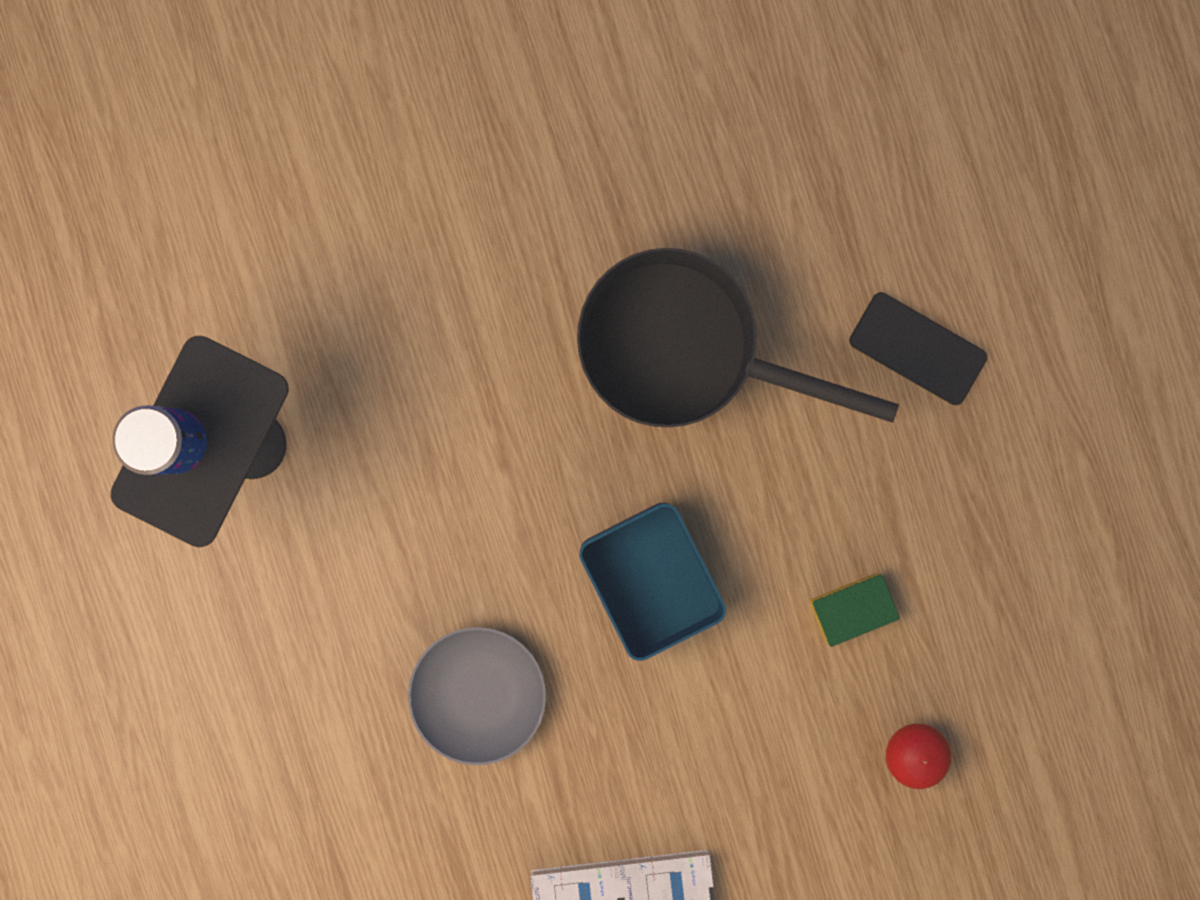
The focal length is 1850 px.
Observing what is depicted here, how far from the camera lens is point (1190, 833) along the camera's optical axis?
2.164 metres

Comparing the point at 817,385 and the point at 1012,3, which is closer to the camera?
the point at 817,385

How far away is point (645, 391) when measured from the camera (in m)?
2.164

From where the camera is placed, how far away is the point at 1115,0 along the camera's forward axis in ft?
7.125

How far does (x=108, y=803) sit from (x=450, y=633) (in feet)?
1.485

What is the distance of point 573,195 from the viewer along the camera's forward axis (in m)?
2.170

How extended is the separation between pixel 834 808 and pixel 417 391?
2.264ft

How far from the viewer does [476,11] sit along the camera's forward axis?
2.172 metres

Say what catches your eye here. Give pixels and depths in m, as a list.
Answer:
- phone (918, 348): 2.160 m
- can (159, 440): 1.758 m

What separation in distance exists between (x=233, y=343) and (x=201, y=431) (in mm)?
331

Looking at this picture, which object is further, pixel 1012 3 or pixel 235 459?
pixel 1012 3

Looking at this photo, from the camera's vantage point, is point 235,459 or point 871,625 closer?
point 235,459

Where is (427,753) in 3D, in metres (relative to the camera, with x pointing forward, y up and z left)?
(2.165, -0.355, 0.202)

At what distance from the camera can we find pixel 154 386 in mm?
2168

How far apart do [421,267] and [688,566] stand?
1.540 feet

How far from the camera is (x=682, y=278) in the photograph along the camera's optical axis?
2.165 meters

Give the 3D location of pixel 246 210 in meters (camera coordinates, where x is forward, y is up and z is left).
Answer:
(2.170, 0.281, 0.415)

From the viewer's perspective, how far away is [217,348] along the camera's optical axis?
6.170 feet
